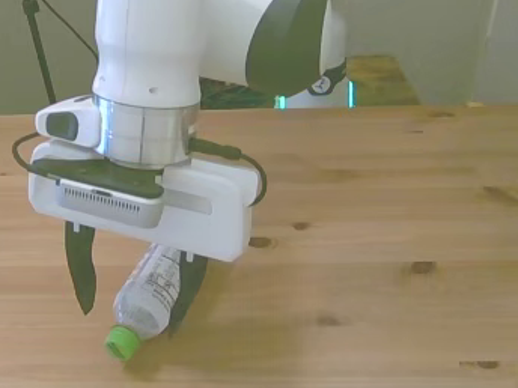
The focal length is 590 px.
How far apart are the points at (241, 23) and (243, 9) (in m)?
0.011
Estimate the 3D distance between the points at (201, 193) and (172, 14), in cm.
14.5
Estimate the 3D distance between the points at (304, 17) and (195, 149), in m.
0.139
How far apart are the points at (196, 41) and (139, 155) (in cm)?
9.8
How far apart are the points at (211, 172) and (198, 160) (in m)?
0.020
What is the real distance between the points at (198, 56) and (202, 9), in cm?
3.6
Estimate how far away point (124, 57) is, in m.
0.433
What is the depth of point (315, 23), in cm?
47.8
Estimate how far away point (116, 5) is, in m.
0.422
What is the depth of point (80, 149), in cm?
48.3
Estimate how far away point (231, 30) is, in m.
0.485
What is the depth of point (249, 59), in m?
0.489
